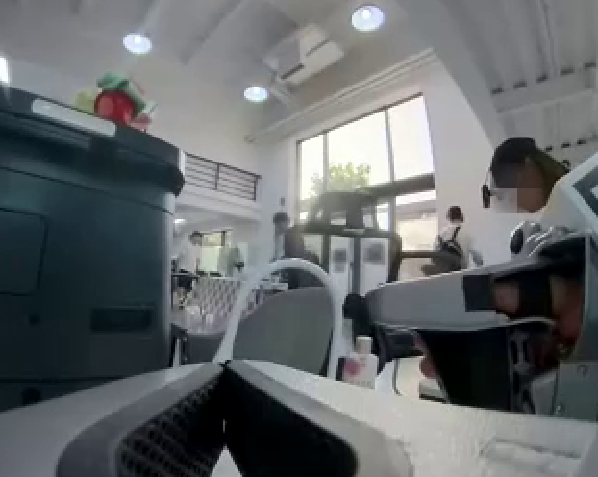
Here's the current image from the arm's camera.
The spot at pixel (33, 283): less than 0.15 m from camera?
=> No.
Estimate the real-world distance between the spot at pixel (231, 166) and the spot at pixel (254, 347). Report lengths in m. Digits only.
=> 6.515
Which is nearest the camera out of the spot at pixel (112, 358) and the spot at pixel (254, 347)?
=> spot at pixel (112, 358)
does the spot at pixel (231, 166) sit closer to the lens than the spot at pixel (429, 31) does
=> No.
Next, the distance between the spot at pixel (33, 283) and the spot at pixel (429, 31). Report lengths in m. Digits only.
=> 2.341
